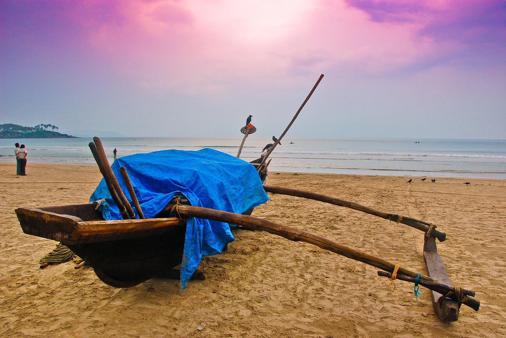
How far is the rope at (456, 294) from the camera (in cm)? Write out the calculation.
Edge pixels: (437, 299), (464, 299)
True size ≈ 23.3 cm
Size in pixels = 464 - 437 = 27 px
Focal length ≈ 290 px
Depth = focal length · true size / size in pixels = 290 · 23.3 / 27 = 250.3 cm
